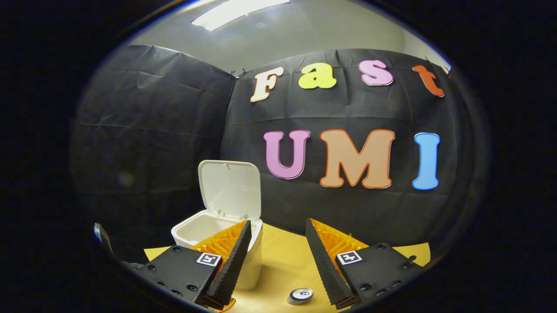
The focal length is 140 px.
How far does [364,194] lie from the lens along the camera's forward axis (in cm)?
51.9

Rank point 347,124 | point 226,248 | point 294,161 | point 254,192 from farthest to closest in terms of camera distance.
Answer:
point 294,161 → point 347,124 → point 254,192 → point 226,248

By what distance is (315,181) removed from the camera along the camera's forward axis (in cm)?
65.6

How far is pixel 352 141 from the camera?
0.552 m

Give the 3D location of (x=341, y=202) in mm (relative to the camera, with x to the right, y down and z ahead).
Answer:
(298, 166, 579)

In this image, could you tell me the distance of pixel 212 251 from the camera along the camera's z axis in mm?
82

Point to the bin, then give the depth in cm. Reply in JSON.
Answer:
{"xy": [232, 191], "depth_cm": 34.5}

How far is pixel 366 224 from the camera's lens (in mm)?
502

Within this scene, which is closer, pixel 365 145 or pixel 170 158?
pixel 365 145

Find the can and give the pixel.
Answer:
(300, 294)

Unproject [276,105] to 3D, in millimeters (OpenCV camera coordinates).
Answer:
(7, -456, 811)

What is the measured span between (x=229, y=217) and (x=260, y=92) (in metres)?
0.963

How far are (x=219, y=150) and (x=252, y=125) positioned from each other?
402 millimetres

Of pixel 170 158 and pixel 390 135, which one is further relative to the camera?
pixel 170 158

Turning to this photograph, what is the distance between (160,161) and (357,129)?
111.4 centimetres

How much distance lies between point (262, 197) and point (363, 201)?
56.1 centimetres

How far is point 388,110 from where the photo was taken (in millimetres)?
442

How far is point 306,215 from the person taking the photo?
67.7cm

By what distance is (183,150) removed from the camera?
830mm
